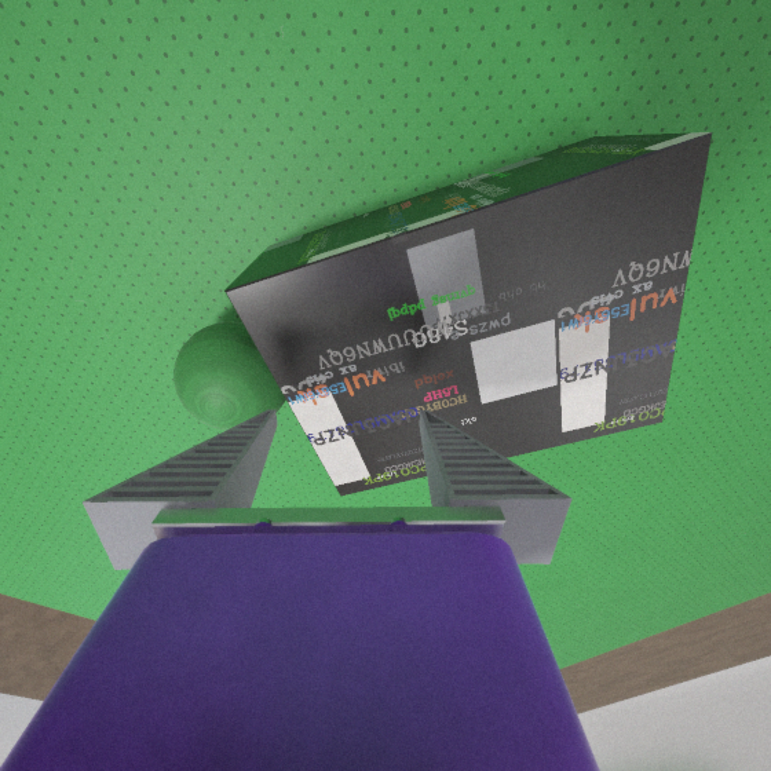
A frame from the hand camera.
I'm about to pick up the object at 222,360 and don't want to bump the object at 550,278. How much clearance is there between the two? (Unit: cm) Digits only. 1.1
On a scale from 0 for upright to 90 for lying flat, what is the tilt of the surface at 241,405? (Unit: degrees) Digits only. 68
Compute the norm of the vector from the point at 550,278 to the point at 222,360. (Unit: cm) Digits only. 16.2
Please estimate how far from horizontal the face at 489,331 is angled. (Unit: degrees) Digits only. 0
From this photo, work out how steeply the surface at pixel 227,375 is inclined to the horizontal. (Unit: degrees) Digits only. 36
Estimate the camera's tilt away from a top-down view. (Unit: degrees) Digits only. 34
